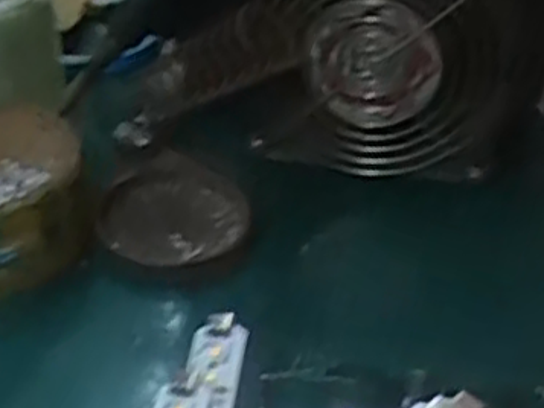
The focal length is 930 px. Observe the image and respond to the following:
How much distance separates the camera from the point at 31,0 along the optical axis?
439 mm

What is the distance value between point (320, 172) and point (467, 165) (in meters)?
0.07

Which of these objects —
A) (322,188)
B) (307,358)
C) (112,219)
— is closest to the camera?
(307,358)

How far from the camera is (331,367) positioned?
34.3cm

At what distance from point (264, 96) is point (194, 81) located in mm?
34

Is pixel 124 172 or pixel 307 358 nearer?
pixel 307 358

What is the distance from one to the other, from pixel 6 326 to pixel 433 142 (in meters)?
0.20

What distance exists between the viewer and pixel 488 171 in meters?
0.41

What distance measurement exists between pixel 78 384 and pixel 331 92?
16.4cm

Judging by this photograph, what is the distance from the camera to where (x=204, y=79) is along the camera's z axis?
15.37 inches

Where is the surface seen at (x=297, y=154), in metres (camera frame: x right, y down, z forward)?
(0.012, -0.022, 0.425)

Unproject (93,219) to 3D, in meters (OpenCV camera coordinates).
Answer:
(-0.074, 0.007, 0.383)

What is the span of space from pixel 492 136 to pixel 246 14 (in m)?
0.13

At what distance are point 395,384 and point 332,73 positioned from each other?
136mm

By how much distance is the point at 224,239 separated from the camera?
15.32 inches

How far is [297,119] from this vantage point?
0.41m

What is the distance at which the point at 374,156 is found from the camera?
42.1cm

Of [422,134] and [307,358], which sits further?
[422,134]

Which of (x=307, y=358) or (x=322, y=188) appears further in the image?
(x=322, y=188)

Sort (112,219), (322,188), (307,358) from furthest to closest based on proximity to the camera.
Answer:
(322,188) > (112,219) > (307,358)

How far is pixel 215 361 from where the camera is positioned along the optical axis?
0.983 feet

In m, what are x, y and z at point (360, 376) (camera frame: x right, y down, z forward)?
(0.033, 0.064, 0.339)

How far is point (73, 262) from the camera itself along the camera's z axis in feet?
1.23
